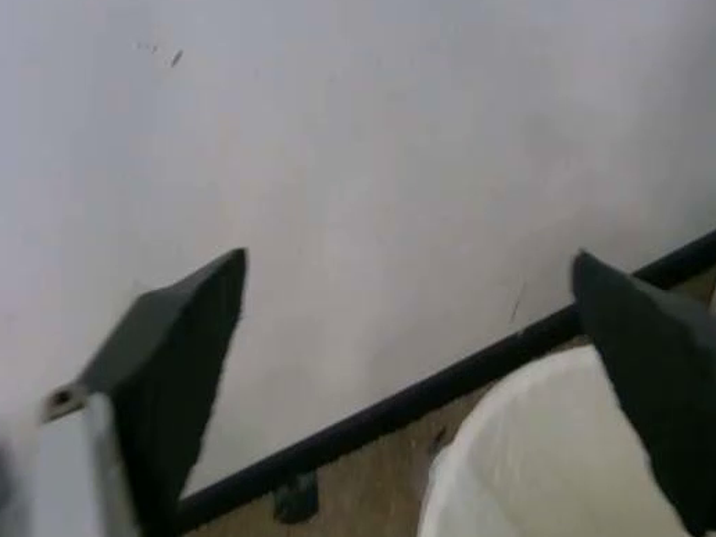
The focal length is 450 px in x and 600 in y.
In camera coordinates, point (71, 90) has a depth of 0.346 m.
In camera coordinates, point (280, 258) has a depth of 0.464 m.
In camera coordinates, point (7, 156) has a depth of 0.356 m.
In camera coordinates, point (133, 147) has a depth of 0.376 m.
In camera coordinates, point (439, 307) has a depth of 0.556 m.
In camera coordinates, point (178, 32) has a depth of 0.344 m.
